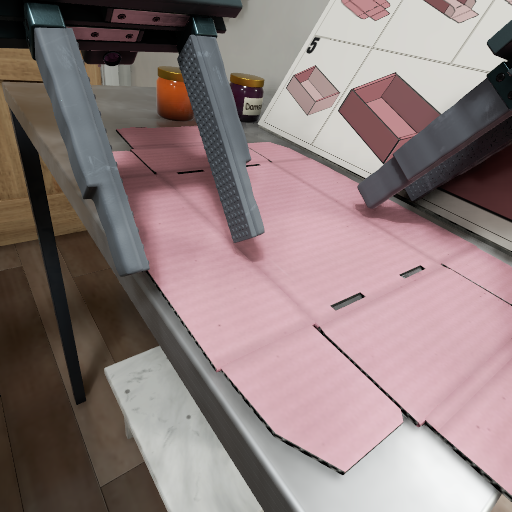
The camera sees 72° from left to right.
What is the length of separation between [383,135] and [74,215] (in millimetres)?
1457

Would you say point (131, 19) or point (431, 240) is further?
point (431, 240)

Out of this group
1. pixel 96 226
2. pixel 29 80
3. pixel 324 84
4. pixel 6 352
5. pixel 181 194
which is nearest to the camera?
pixel 96 226

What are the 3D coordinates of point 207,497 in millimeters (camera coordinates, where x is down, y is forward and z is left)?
(401, 585, 80)

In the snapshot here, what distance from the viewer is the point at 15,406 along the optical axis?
0.906 metres

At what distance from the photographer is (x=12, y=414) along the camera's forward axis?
888 millimetres

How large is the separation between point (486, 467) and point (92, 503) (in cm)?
88.8

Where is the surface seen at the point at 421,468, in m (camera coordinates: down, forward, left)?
(0.083, 0.138, -0.065)

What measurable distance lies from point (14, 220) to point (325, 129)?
1402mm

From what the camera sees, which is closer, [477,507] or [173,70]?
[477,507]

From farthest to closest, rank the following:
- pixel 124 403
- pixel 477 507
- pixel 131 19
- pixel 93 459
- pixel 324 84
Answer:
pixel 93 459 → pixel 124 403 → pixel 324 84 → pixel 131 19 → pixel 477 507

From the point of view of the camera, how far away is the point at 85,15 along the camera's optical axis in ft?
0.591

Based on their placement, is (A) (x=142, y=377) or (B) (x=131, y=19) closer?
(B) (x=131, y=19)

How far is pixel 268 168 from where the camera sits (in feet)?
1.243

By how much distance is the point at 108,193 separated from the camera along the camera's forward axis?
0.546 ft

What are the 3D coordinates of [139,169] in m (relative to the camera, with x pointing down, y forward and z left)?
(-0.080, 0.324, 0.107)

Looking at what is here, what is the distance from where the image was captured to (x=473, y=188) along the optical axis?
1.070 feet

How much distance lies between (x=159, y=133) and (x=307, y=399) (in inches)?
14.36

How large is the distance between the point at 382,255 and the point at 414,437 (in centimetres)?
14.1

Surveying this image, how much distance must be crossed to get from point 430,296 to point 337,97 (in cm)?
30.8

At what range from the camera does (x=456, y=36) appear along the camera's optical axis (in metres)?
0.365

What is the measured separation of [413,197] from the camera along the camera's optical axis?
344mm

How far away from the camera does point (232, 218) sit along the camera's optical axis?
0.711 ft
